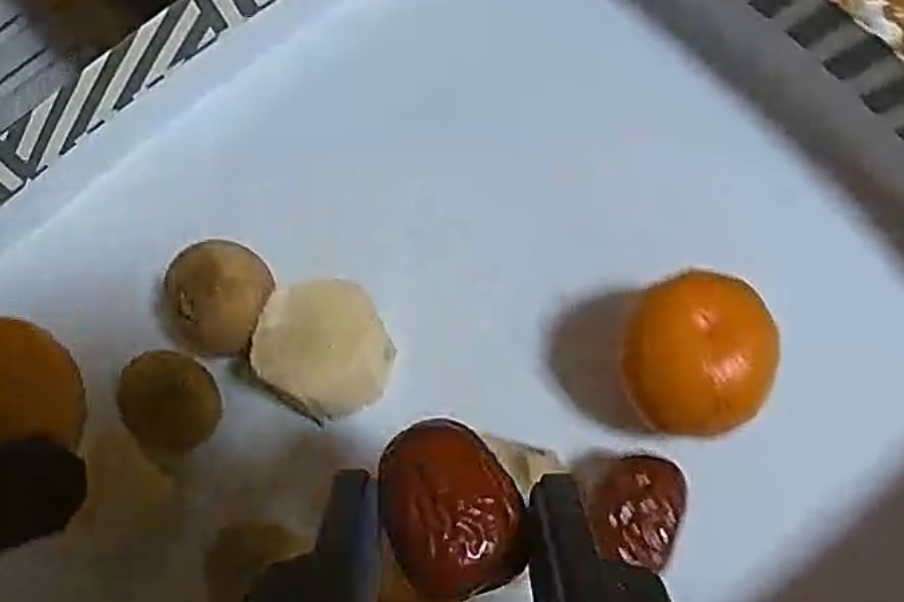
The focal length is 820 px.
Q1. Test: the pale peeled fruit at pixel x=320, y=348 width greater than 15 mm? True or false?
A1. true

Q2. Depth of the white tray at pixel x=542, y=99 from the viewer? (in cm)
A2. The white tray at pixel x=542, y=99 sits about 20.9 cm away.

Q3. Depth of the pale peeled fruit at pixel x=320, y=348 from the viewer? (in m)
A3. That's 0.177 m.

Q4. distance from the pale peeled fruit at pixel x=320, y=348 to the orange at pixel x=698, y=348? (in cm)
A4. The distance is about 8.0 cm.

